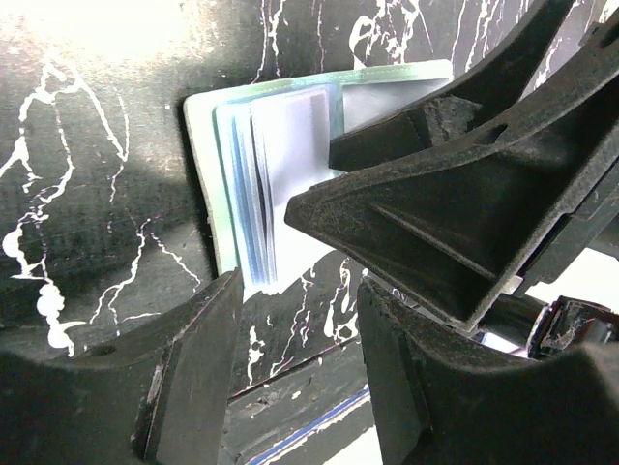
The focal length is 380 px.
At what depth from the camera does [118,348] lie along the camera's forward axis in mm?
76

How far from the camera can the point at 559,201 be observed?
0.101 metres

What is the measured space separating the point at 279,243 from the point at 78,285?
3.62 inches

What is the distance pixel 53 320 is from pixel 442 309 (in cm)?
14.6

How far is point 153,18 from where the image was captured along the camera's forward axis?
13.5 centimetres

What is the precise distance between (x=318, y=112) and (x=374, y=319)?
116 millimetres

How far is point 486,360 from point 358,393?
290 mm

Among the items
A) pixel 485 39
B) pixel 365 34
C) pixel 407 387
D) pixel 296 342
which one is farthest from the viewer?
pixel 485 39

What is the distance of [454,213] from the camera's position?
0.412ft

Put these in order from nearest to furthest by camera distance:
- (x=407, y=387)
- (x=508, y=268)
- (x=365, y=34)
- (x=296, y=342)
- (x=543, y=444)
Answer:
(x=543, y=444) → (x=407, y=387) → (x=508, y=268) → (x=365, y=34) → (x=296, y=342)

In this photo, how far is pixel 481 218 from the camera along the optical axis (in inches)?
4.84

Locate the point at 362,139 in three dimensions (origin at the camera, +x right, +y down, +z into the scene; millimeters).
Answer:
(31, -49, 194)

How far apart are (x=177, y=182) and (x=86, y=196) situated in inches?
1.40

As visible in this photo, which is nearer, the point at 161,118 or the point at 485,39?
the point at 161,118

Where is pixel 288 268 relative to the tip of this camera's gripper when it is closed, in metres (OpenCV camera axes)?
(-0.006, 0.000, 0.062)

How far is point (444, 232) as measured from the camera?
12.9cm

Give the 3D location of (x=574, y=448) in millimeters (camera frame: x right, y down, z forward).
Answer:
(26, 20, 36)

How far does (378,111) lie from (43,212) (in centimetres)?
16.3

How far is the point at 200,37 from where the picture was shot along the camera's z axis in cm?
14.8

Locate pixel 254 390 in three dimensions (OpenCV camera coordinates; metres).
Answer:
(-0.030, 0.099, 0.240)

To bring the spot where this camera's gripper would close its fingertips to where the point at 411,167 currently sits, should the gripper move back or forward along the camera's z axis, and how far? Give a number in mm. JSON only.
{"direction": "back", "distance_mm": 28}

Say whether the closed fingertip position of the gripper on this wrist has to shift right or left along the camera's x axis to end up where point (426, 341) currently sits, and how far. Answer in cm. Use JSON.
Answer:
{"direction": "right", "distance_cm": 2.8}

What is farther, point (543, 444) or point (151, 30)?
point (151, 30)

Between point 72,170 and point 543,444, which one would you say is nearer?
point 543,444

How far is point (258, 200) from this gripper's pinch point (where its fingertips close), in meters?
0.050

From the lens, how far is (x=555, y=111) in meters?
0.093

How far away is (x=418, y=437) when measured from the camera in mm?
70
